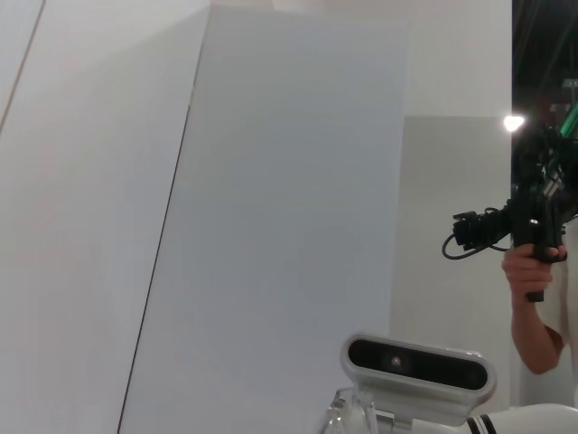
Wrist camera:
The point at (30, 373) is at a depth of 65.0 centimeters.
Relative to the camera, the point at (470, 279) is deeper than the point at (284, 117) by 91.4 centimeters.
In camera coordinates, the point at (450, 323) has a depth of 190.2 centimeters.
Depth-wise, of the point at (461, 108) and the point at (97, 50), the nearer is the point at (97, 50).
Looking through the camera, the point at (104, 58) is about 78.9 centimeters away.
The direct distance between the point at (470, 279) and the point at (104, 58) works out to 155.4 centimeters.
